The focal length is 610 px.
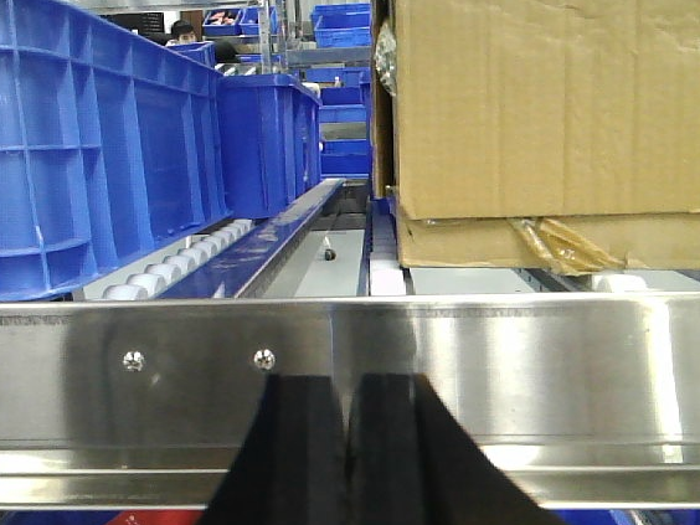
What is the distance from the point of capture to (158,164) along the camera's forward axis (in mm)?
492

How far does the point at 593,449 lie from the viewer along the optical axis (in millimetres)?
271

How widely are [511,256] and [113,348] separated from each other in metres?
0.27

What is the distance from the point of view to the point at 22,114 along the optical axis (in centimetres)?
31.6

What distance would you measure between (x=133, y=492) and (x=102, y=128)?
8.79 inches

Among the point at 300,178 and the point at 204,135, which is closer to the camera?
the point at 204,135

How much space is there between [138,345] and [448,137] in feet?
0.80

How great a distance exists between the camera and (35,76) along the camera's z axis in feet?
1.05

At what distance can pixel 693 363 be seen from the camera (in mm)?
264

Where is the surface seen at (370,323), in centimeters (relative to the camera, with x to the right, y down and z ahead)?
(0.9, 2.6, 26.2)

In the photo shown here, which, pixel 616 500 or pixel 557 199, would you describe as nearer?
pixel 616 500

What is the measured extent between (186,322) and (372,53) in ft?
0.78

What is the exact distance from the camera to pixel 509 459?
27.0 cm

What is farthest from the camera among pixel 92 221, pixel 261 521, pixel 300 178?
pixel 300 178

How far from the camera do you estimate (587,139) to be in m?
0.40

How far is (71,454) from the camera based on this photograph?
11.13 inches

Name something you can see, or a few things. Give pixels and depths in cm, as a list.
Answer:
- blue bin (62, 149): 34.2 cm
- cardboard box (557, 99): 39.5 cm
- steel shelf rail (508, 349): 26.3 cm

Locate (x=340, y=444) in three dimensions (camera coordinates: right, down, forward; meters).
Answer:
(-0.001, 0.027, 0.090)
